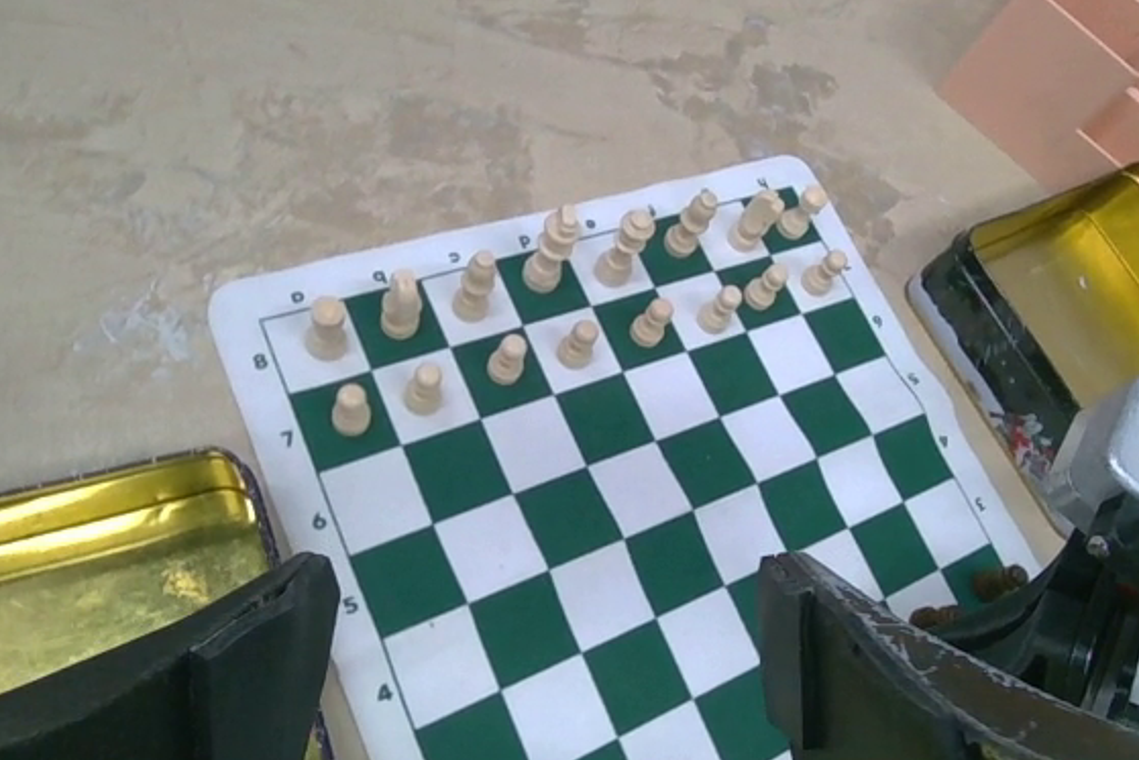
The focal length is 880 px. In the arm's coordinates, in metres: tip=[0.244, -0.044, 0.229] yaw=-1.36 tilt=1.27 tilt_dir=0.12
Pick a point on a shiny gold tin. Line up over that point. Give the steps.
Shiny gold tin: pixel (11, 579)
Spot straight below the gripper: (423, 715)
Error right in the image ≈ -0.151 m
Error up in the image ≈ 0.039 m
Image right, in the arm's axes = (cos(yaw), sin(yaw)) = (cos(-1.36), sin(-1.36)) = (0.209, -0.978)
Image up, in the arm's axes = (-sin(yaw), cos(yaw)) = (0.978, 0.209)
Move = error right * image right + error up * image up = -0.151 * (0.209, -0.978) + 0.039 * (0.978, 0.209) = (0.007, 0.156) m
Target = tip + move = (0.244, -0.044) + (0.007, 0.156) = (0.251, 0.112) m
Distance to move = sqrt(0.007^2 + 0.156^2) = 0.156 m
Already lined up (within 0.02 m)? 0.156 >= 0.02, so no
